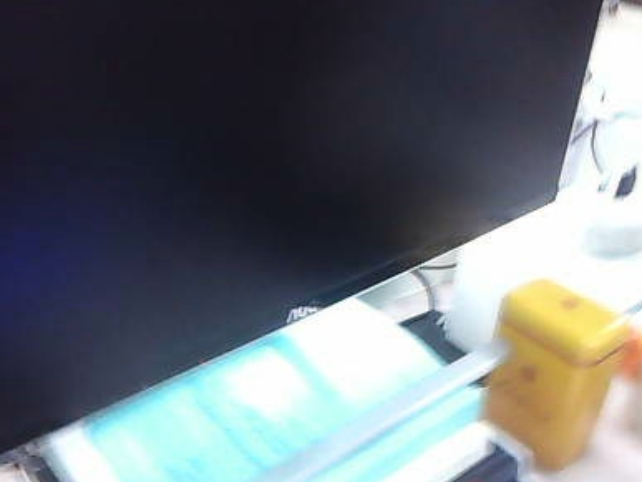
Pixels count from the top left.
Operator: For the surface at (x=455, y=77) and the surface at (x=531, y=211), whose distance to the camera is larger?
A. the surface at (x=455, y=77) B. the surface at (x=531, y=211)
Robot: B. the surface at (x=531, y=211)
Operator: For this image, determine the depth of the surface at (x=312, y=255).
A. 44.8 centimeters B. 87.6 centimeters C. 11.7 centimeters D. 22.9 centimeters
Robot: A. 44.8 centimeters
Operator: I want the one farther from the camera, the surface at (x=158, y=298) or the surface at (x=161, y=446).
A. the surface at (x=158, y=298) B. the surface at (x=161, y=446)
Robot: B. the surface at (x=161, y=446)
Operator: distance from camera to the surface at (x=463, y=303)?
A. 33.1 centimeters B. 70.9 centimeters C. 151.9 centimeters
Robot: B. 70.9 centimeters
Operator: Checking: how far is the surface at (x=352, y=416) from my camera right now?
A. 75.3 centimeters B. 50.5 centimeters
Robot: B. 50.5 centimeters
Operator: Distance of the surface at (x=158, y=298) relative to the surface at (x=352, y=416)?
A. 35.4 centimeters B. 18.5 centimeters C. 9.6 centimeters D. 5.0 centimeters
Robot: B. 18.5 centimeters
